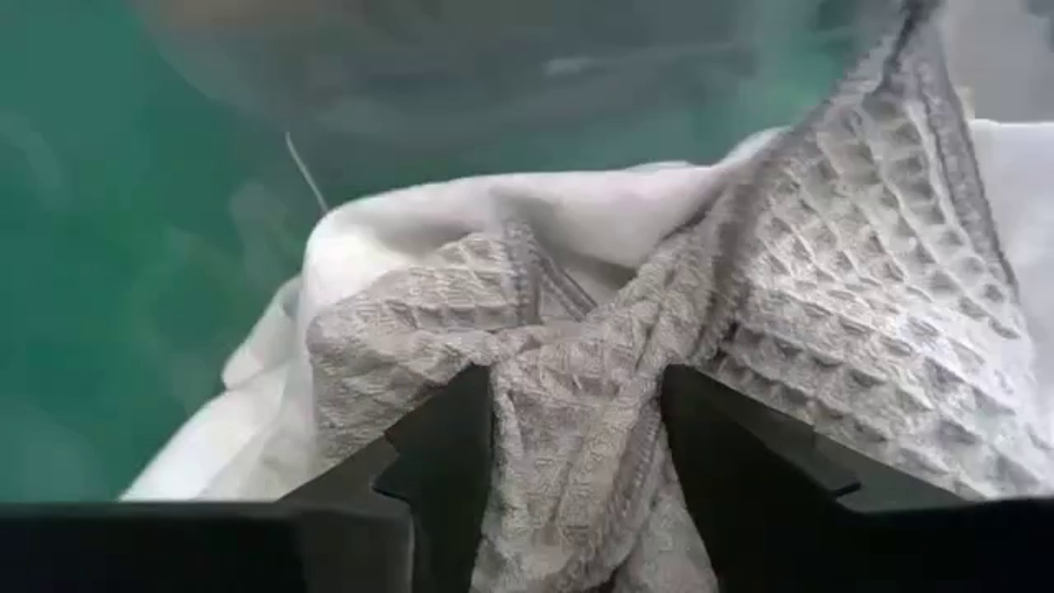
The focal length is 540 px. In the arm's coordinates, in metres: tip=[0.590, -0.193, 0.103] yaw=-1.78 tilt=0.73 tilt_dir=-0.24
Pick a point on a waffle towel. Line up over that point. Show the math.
Waffle towel: pixel (567, 387)
Where the gripper would land: (586, 389)
Gap right in the picture ≈ -0.004 m
Gap up in the picture ≈ 0.000 m
Picture right, in the arm's axes = (cos(yaw), sin(yaw)) = (cos(-1.78), sin(-1.78)) = (-0.208, -0.978)
Picture up, in the arm's axes = (-sin(yaw), cos(yaw)) = (0.978, -0.208)
Move = gap right × picture right + gap up × picture up = -0.004 × (-0.208, -0.978) + 0.000 × (0.978, -0.208) = (0.001, 0.004) m
New position = tip + move = (0.590, -0.193) + (0.001, 0.004) = (0.591, -0.189) m
Length of the move = √(0.001² + 0.004²) = 0.004 m
Lined up before moving (within 0.02 m)? 0.004 < 0.02, so yes
